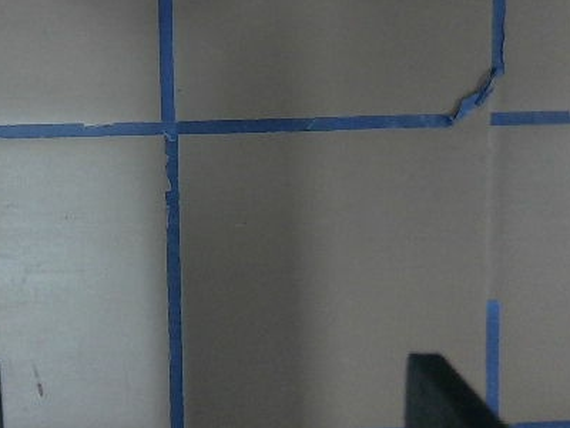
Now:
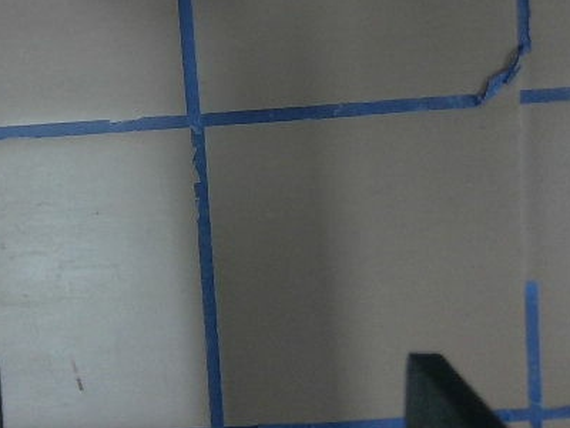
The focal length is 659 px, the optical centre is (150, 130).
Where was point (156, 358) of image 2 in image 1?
[114, 365]
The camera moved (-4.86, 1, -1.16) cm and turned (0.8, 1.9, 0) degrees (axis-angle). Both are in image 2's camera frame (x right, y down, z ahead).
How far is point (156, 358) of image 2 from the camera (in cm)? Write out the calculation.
In image 1: (114, 365)
Lens distortion: small
Without the rotation = (114, 365) rotated by (-0.8, -1.9, 0) degrees = (92, 376)
Parallax in x = 92 - 156 = -64 px
Pixels from centre = 92 - 150 = -58 px
Depth = (focal length * move right - pixels from centre * move ahead) / parallax = (659 * (-4.86) - (-58) * (-1.16)) / (-64) = (-3202.74 - 67.28) / (-64) = -3270.02 / (-64) = 51.1 cm
